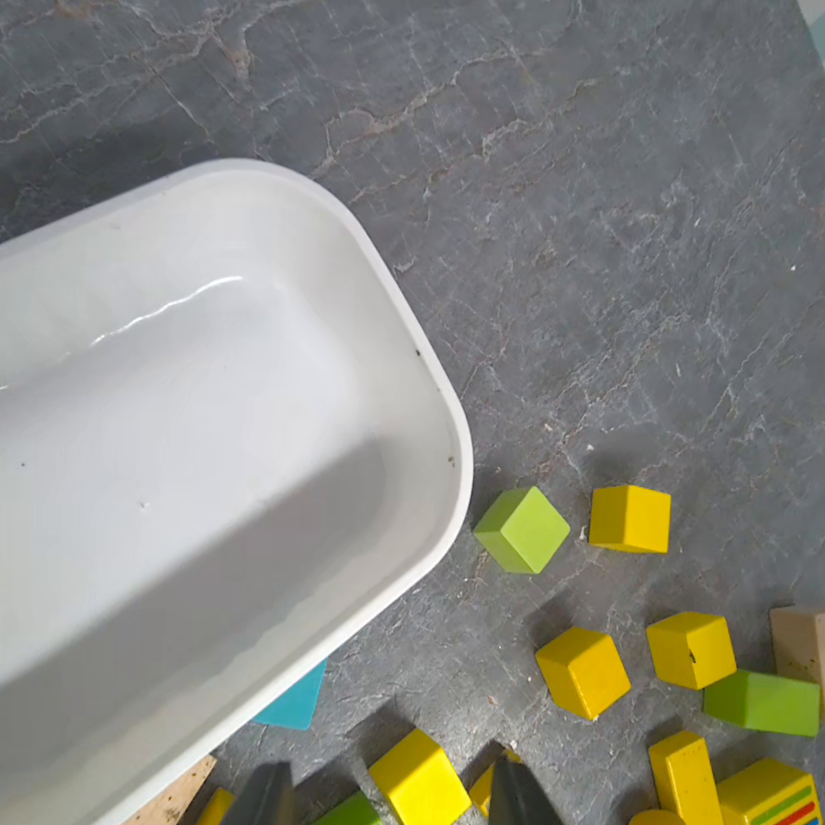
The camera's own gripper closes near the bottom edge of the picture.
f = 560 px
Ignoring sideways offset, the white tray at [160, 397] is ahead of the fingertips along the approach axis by 6.8 in.
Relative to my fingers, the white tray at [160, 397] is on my left.
